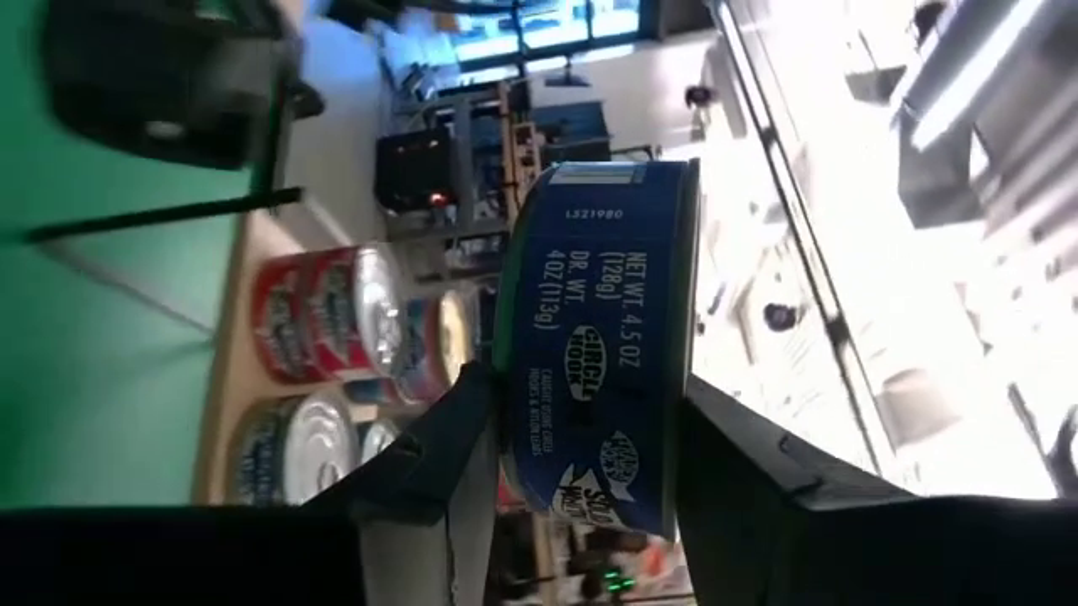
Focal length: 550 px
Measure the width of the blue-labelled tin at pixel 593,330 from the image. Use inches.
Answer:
Roughly 1.3 in.
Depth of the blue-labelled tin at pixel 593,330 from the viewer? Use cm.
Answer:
Roughly 9.4 cm.
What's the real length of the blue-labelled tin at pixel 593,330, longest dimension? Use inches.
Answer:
Roughly 2.7 in.
